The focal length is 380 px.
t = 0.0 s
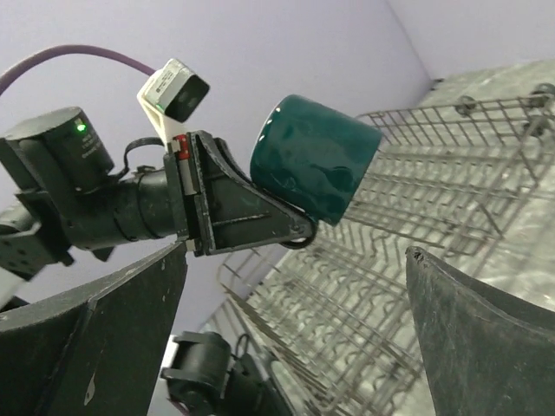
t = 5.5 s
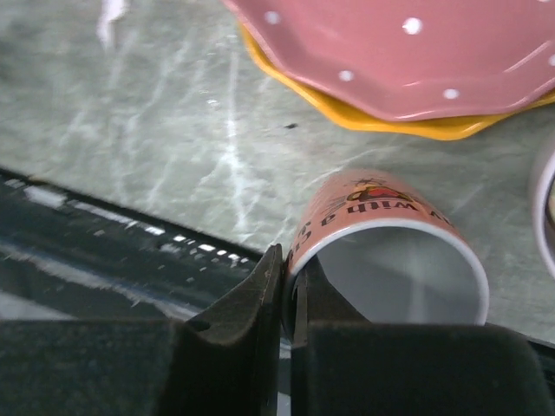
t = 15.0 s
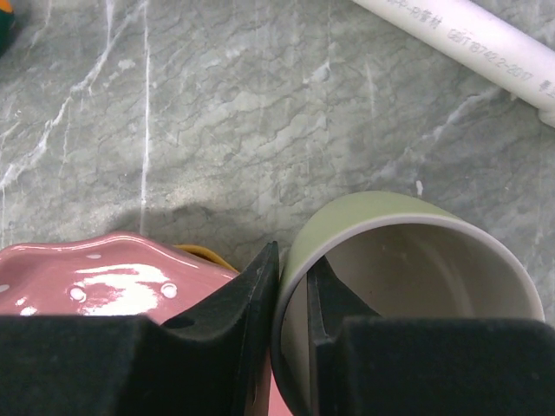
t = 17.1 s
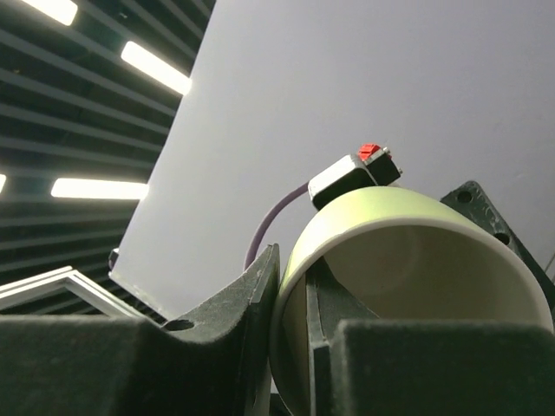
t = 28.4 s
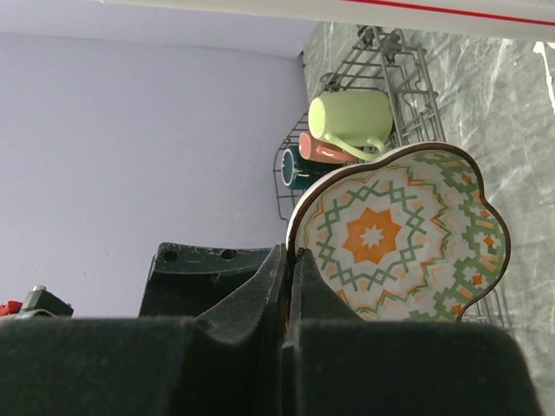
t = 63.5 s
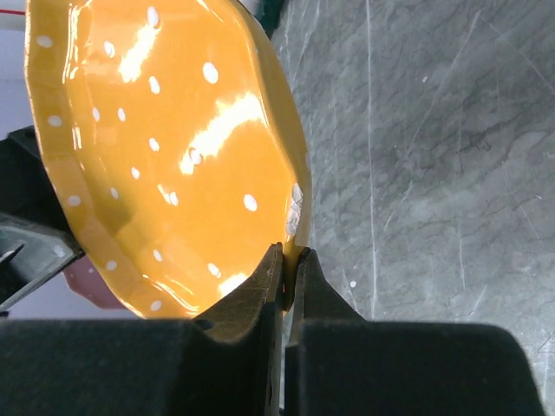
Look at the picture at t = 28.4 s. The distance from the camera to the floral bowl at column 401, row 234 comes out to 6.9 in.
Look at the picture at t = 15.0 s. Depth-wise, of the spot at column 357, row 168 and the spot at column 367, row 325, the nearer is the spot at column 367, row 325.
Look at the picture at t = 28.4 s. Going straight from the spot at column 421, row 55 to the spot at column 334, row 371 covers 20.5 in.
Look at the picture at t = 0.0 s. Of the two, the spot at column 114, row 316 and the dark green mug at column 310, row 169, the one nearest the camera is the spot at column 114, row 316.
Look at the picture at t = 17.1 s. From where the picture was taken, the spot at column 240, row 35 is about 30.0 in away.
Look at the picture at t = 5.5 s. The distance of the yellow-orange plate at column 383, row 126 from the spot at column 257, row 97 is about 3.0 in.
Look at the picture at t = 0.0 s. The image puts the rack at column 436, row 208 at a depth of 22.1 in.
